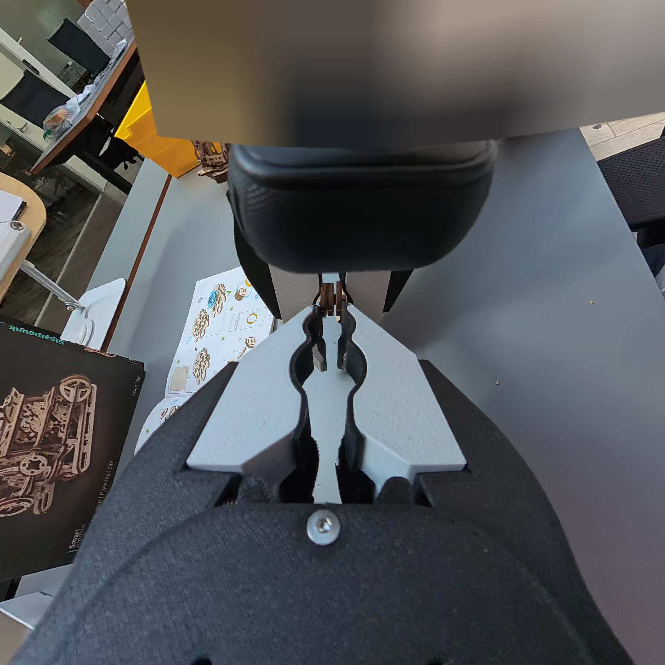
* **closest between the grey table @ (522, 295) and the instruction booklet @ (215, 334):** The grey table.
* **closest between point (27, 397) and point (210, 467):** Point (210, 467).
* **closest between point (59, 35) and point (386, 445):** Point (386, 445).
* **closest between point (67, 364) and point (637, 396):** Point (637, 396).
